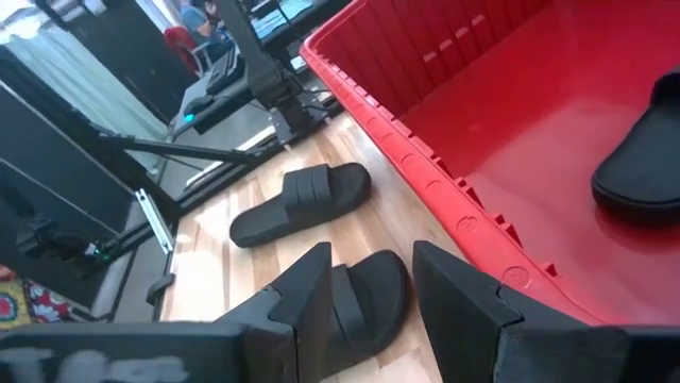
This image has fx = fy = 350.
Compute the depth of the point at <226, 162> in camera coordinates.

76.4 centimeters, roughly.

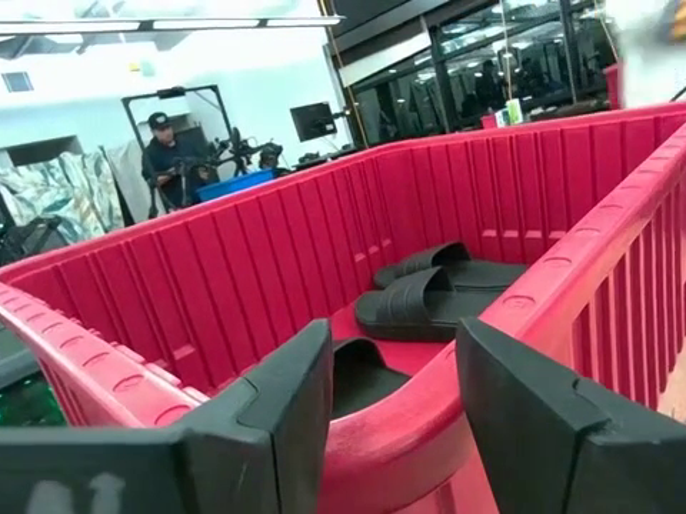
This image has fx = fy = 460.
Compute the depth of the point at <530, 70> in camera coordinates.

409.1 centimeters, roughly.

